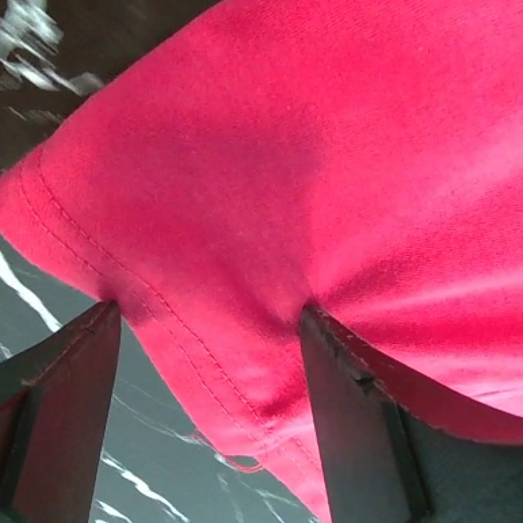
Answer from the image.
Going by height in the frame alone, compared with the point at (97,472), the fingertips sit higher.
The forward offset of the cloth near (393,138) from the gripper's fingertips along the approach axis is 0.9 cm.
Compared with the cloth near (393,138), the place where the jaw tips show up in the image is lower.
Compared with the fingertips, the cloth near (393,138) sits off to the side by 4.0 cm right.
